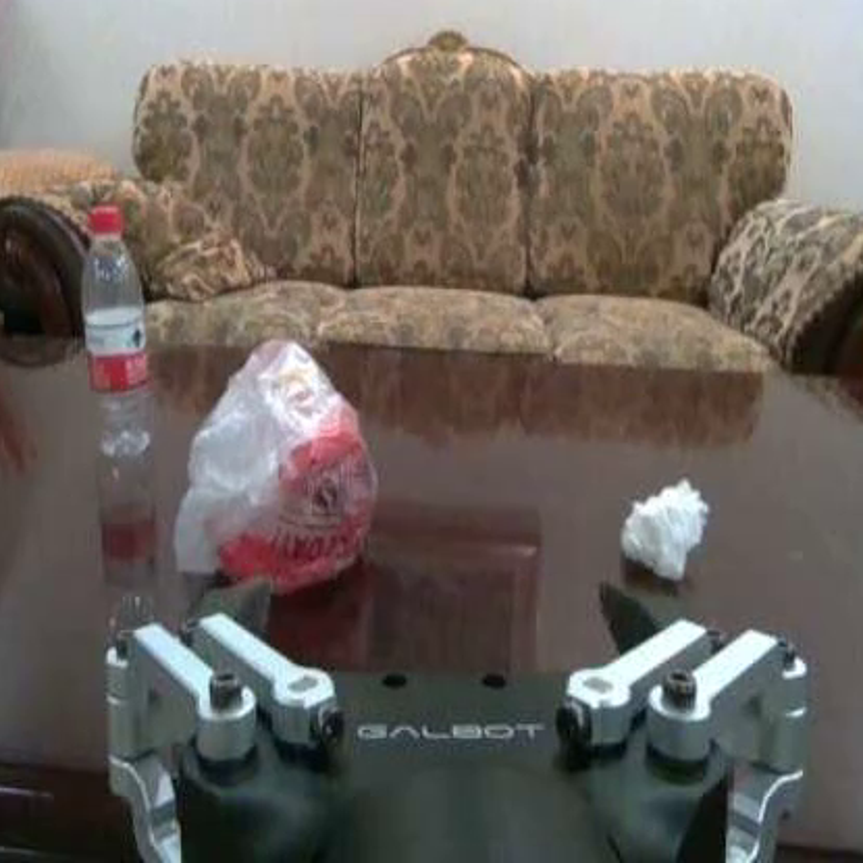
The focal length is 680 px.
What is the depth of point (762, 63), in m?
2.255
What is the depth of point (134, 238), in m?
1.806
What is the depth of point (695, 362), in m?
1.503
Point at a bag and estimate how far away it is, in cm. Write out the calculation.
Pixel: (283, 479)
Edge pixels: (192, 447), (375, 486)
Size in pixels = √((375 − 192)² + (486 − 447)²) = 187 px
Actual size ≈ 13.9 cm
Depth = focal length × actual size / size in pixels = 680 × 13.9 / 187 = 50.5 cm
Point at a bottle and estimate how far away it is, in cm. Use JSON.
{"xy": [111, 290], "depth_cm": 73.7}
